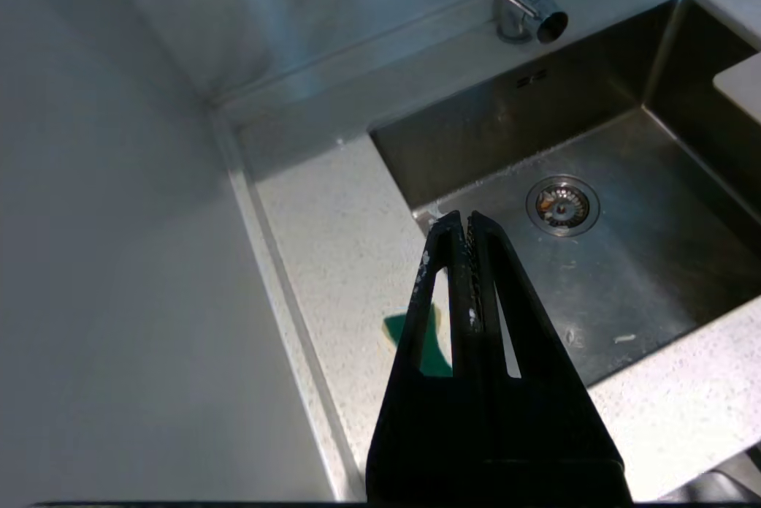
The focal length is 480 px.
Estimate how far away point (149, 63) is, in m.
0.453
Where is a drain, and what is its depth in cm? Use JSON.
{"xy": [561, 198], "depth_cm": 76.9}
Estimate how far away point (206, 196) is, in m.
0.441
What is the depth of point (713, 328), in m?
0.430
